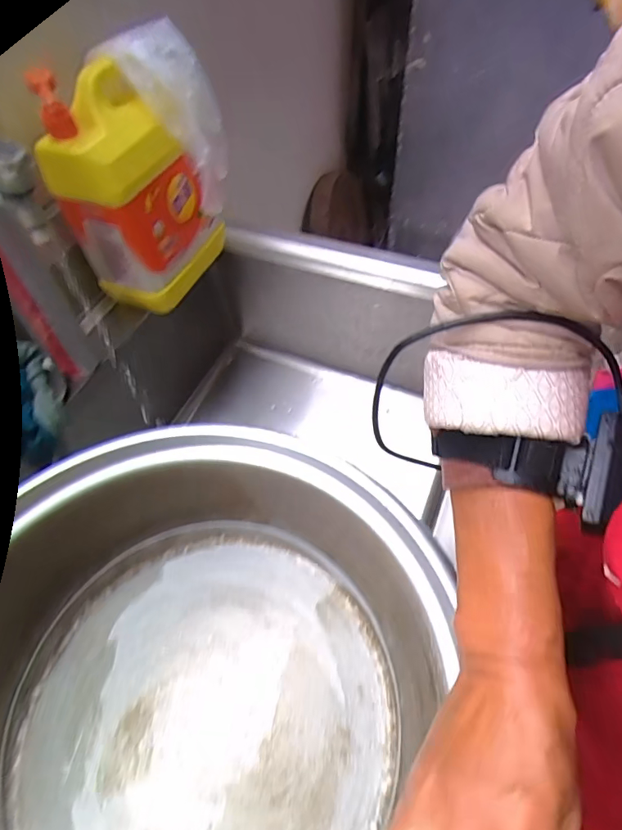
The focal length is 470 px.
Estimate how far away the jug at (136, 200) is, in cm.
65.2
